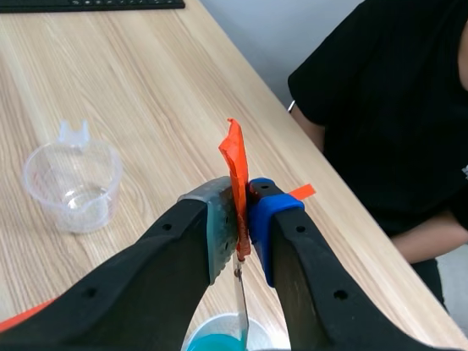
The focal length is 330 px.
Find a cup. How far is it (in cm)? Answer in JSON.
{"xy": [72, 174], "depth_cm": 43.4}
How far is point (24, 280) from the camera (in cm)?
35.9
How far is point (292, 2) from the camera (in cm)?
81.6
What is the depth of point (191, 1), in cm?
73.7
